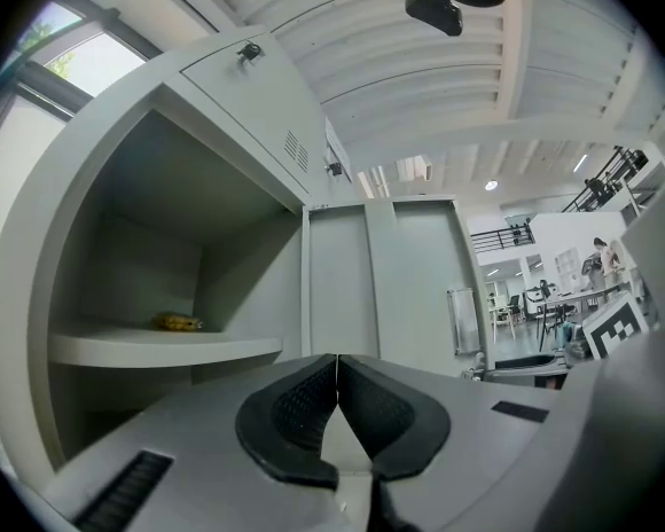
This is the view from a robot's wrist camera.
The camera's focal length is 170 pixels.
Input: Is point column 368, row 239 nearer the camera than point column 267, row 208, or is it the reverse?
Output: point column 368, row 239
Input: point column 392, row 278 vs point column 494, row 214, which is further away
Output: point column 494, row 214
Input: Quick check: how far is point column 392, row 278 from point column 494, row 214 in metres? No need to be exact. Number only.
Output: 7.31
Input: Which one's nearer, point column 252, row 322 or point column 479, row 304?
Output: point column 479, row 304
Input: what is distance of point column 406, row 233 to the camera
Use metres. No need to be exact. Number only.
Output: 0.25
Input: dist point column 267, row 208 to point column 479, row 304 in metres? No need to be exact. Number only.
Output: 0.36
